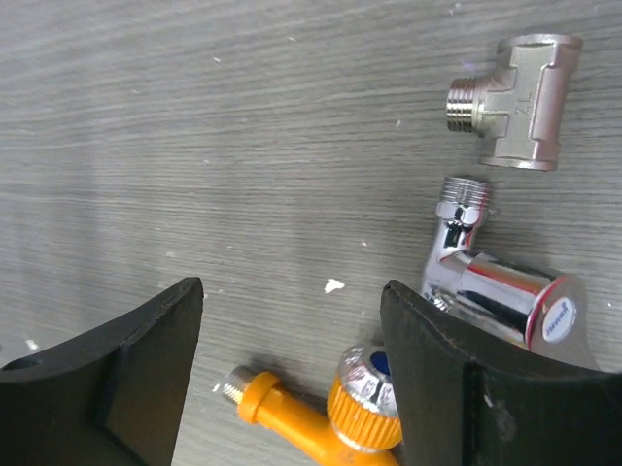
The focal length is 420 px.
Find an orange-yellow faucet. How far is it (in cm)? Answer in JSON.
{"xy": [349, 437], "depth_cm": 17.8}
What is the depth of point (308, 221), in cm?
20.8
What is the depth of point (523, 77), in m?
0.138
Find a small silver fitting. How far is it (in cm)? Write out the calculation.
Pixel: (503, 106)
Edges: (494, 165), (522, 36)
Apparent size = sqrt((522 - 494)^2 + (165 - 36)^2) = 132 px
Physical size: about 4.2 cm
Distance = focal length * physical size / apparent size = 420 * 4.2 / 132 = 13.4 cm
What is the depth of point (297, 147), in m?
0.205
